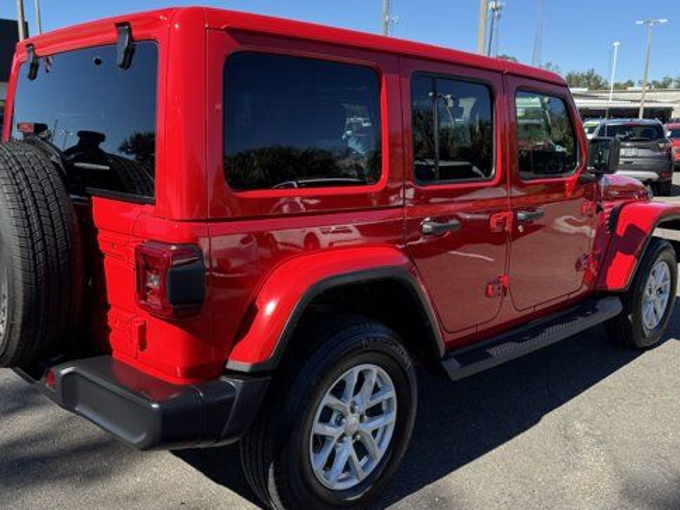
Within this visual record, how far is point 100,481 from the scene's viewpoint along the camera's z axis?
3.04 metres

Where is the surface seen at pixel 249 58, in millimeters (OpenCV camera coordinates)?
(-331, -717, 2447)

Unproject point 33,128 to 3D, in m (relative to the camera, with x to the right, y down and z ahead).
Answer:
(-1.45, -0.60, 3.12)

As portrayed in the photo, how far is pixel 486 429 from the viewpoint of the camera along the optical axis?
12.2 ft

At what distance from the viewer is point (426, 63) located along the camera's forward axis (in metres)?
3.14

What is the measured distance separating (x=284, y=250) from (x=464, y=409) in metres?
1.93

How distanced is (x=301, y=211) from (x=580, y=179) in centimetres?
236

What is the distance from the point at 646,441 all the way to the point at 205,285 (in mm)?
2624

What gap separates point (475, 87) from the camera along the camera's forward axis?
11.4 feet

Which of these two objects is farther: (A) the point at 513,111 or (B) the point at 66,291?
(A) the point at 513,111

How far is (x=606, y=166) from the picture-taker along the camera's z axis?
4.51 meters

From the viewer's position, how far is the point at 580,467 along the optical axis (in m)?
3.35

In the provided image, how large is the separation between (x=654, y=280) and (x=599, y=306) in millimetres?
839

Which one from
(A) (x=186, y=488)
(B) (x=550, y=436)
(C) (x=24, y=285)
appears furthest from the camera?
(B) (x=550, y=436)

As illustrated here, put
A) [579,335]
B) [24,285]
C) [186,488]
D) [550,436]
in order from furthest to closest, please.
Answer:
[579,335] → [550,436] → [186,488] → [24,285]

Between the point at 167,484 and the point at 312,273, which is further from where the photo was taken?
the point at 167,484

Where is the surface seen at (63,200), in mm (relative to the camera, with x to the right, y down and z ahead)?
(-1044, -207, 2505)

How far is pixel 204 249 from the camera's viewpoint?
230cm

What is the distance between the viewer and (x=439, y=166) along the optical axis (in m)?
3.22

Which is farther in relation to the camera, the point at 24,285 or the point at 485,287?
the point at 485,287

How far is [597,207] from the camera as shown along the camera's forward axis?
4536 mm

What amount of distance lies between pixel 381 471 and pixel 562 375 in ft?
6.78

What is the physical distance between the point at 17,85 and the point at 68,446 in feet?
6.06
